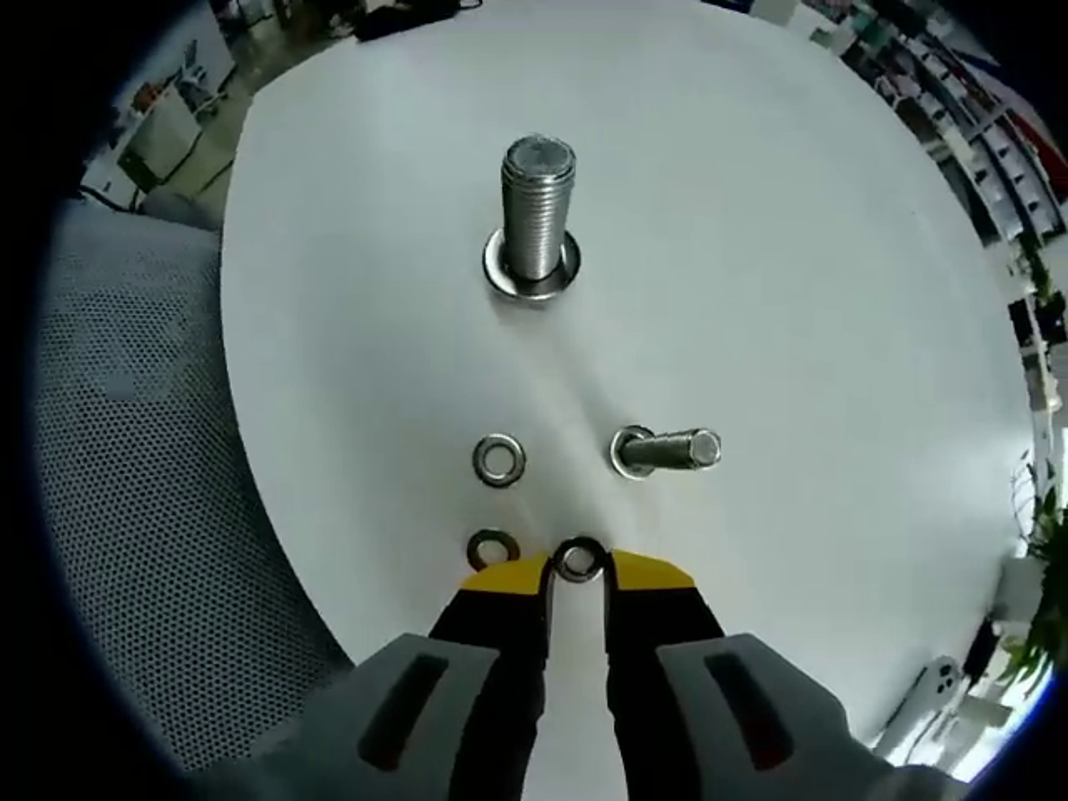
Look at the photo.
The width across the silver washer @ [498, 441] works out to 1.9 cm.
